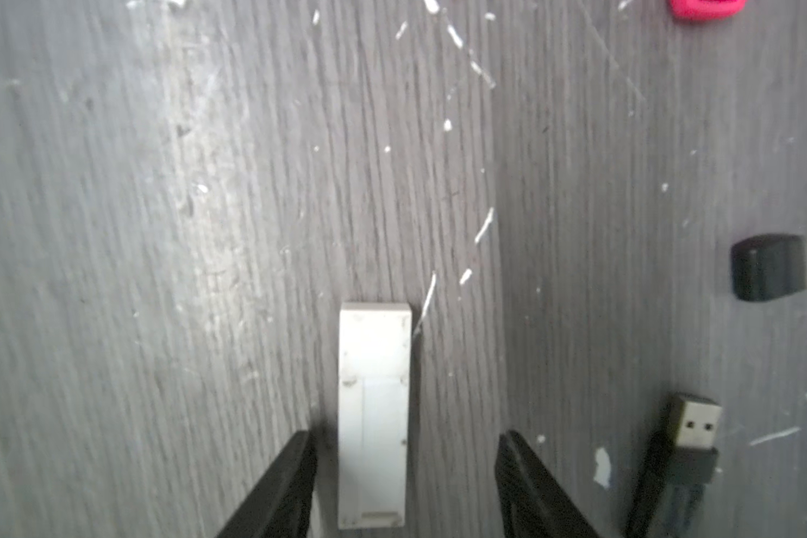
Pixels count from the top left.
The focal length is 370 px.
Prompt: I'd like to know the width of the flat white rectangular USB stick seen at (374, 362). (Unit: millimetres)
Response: 18

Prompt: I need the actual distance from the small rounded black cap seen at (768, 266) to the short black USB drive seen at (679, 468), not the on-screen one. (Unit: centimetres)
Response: 5.7

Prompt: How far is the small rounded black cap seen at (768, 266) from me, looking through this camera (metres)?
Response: 0.096

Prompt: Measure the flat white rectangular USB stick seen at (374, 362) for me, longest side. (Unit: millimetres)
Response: 56

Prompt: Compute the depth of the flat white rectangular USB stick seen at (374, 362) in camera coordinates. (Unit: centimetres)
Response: 8.9

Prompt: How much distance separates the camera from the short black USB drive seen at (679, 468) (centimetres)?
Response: 10.2

